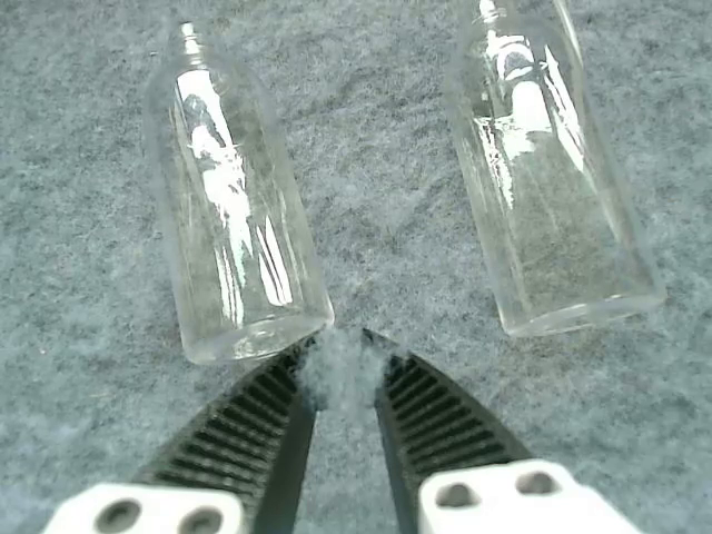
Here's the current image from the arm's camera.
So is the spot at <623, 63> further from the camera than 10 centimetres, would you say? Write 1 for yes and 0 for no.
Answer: 1
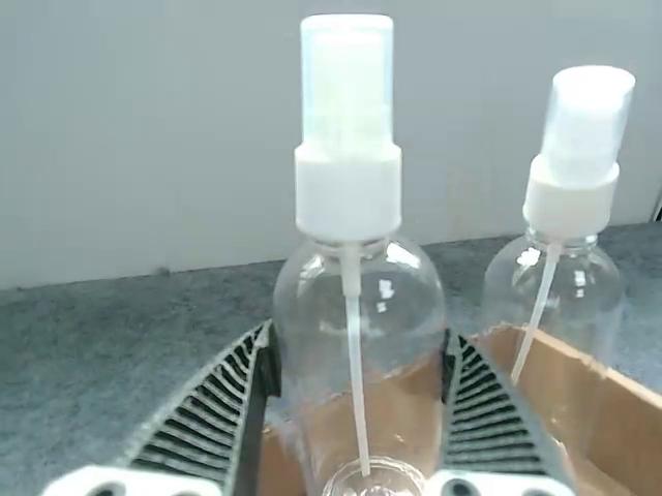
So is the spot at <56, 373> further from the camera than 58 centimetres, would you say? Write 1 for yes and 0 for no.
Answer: 0
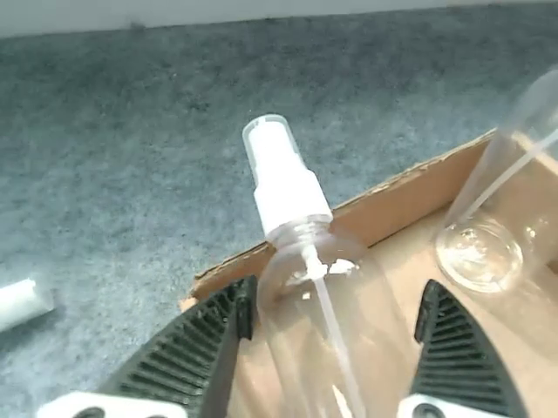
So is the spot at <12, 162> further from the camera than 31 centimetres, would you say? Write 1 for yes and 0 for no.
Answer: 0
